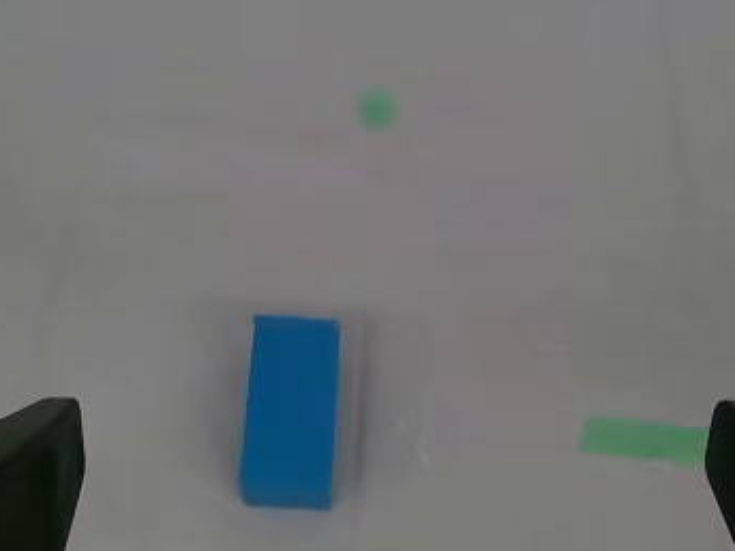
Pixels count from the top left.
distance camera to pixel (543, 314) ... 0.432 metres
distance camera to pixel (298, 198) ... 0.459 metres
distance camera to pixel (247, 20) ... 0.518 metres
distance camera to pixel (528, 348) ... 0.423 metres
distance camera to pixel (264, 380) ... 0.384 metres
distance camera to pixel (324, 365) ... 0.389 metres
